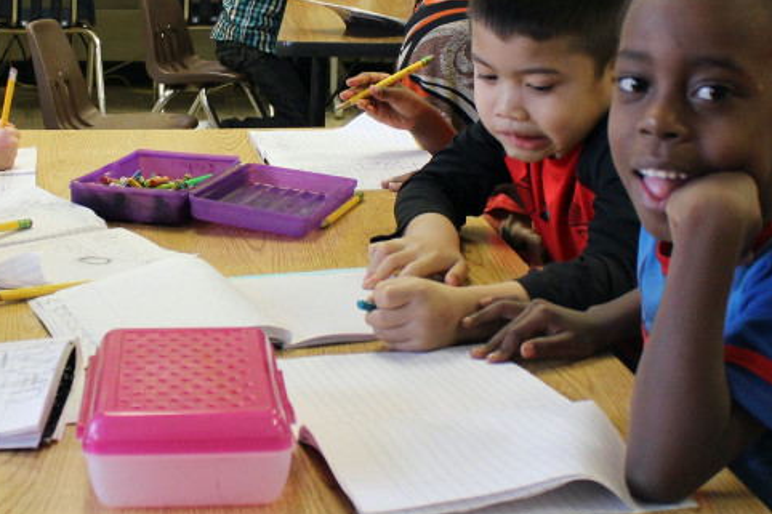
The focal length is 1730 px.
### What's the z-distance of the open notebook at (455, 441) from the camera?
115.3 centimeters

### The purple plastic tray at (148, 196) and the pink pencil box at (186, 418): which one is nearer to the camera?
the pink pencil box

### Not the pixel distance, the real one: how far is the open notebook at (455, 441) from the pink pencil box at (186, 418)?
20.3 centimeters

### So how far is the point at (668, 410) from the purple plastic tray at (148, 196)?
79.1 centimeters

